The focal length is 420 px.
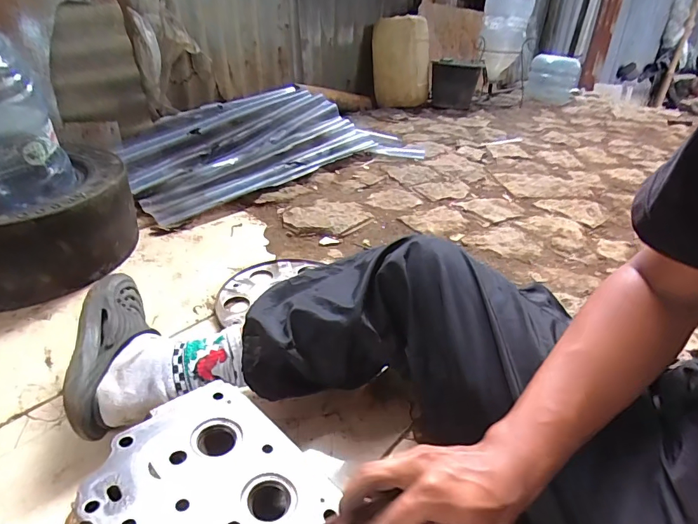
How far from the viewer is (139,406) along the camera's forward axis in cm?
52.5

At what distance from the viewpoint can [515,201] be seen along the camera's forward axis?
4.071ft

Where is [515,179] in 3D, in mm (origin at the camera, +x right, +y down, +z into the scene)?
(550, -274, 1382)

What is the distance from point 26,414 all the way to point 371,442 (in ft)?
1.584

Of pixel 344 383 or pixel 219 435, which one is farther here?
pixel 344 383

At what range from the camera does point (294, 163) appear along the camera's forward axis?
130.8 cm

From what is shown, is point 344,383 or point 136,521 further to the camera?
point 344,383

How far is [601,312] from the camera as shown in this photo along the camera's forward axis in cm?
40.7

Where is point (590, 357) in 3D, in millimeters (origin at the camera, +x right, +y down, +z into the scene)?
(223, 88, 386)

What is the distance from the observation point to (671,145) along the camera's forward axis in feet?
5.811

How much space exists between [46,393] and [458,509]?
0.605 m

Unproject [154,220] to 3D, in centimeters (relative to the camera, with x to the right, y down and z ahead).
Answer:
(-47.7, -10.0, 102.1)

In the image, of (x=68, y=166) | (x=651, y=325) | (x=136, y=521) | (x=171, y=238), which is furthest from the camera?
(x=171, y=238)

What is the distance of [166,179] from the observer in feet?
3.728

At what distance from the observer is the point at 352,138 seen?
1485 mm

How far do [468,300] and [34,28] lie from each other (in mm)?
1083

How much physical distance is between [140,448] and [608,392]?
16.88 inches

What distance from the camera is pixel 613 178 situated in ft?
4.704

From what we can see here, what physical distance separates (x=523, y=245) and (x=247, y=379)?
75.5 centimetres

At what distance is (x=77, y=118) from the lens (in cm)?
105.9

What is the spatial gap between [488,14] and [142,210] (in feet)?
6.145

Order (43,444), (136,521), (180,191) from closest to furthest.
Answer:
(136,521) → (43,444) → (180,191)

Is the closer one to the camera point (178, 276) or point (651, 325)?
point (651, 325)
